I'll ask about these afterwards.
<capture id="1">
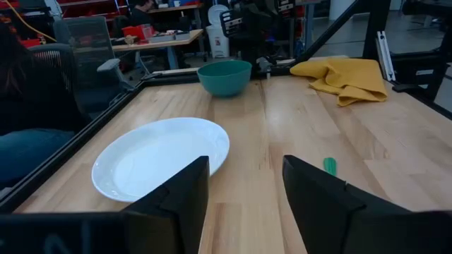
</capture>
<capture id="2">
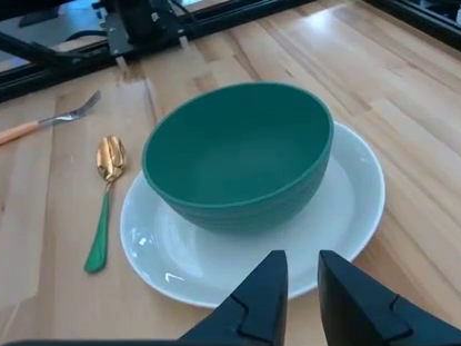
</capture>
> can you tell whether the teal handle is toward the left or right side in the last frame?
left
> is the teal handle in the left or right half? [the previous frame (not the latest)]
right
